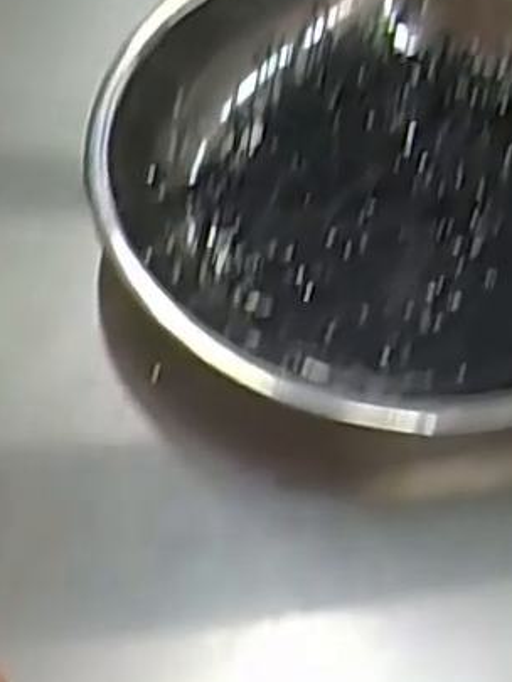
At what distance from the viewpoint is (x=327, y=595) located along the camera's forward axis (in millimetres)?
1414

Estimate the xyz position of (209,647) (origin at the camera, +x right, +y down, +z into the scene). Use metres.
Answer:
(-0.058, 0.390, 1.407)

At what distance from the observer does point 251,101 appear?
0.368 meters

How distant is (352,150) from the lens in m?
0.353

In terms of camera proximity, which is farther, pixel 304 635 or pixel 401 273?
pixel 304 635

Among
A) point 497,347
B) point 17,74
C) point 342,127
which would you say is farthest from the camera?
point 17,74

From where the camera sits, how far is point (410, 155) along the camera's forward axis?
344 mm

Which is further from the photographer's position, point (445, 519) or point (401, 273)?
point (445, 519)

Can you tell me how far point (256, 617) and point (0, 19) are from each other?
883 millimetres

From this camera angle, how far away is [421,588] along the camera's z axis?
4.524 ft

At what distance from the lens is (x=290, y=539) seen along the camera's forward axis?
4.656 feet

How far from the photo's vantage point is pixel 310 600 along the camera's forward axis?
1.409m

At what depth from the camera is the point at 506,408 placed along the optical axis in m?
0.273

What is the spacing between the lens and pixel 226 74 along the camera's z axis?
36.4cm

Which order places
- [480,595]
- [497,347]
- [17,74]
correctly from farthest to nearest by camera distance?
[480,595] > [17,74] > [497,347]

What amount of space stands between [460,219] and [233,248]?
0.235ft

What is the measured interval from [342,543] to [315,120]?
112.4 cm

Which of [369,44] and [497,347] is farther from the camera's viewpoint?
[369,44]

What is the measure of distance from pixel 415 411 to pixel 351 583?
116.7 centimetres

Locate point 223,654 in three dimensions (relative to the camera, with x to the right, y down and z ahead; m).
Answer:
(-0.041, 0.399, 1.409)

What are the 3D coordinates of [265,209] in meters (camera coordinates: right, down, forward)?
(0.003, -0.042, 0.346)

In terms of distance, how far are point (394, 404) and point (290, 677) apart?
3.870 feet

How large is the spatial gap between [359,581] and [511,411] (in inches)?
45.96
